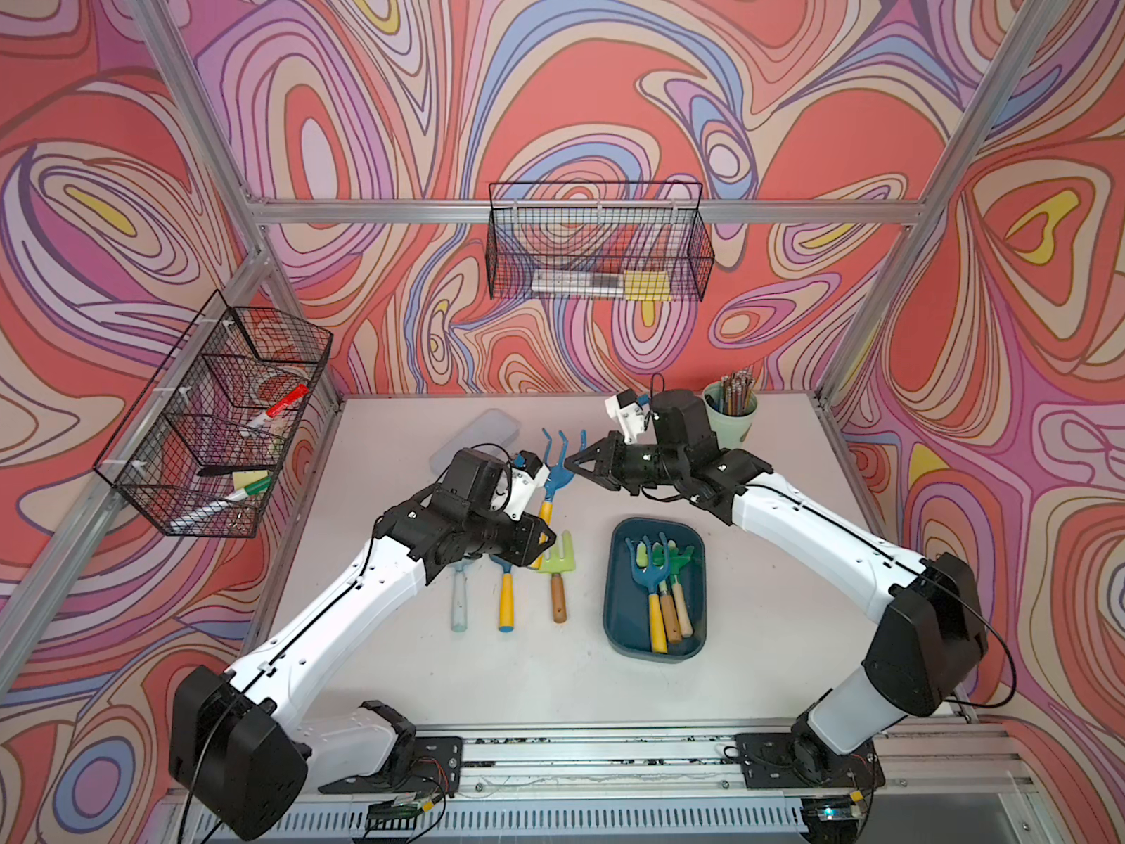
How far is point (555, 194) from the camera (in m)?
0.920
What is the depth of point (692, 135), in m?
0.852
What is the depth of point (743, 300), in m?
1.076
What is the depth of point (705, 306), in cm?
109.8
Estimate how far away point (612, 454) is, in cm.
68.7
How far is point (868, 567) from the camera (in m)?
0.474
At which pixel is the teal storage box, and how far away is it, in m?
(626, 617), 0.869 m
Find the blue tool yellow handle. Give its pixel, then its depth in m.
(651, 576), 0.926 m
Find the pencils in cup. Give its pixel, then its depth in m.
(737, 387), 0.995 m
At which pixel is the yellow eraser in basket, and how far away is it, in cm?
(656, 280), 92.7 cm
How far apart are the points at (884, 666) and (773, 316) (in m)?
0.821
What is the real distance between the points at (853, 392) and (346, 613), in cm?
114.1
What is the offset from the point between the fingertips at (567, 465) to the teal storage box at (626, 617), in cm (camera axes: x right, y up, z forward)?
10.2, -25.8, 8.9
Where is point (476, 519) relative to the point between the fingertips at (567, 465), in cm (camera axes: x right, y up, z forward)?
-11.5, -6.0, -14.4
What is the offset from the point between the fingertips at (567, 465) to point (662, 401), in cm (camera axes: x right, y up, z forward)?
11.6, 8.5, -13.7
